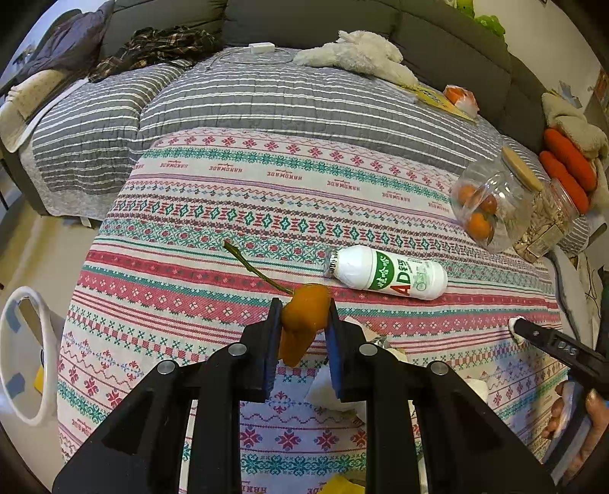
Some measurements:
From the lens, pixel 244,383 is about 2.6 in away.
From the lens, pixel 189,306 is about 6.7 in away.
From the lens, the orange peel located at 304,317 is about 4.3 in away.
From the lens, the tablecloth located at 266,213 is about 9.2 in away.
From the lens, pixel 269,179 is about 10.1 in away.
From the lens, pixel 236,238 is about 8.3 in away.
Along the camera's viewing axis, pixel 286,235 is 8.8 in out.
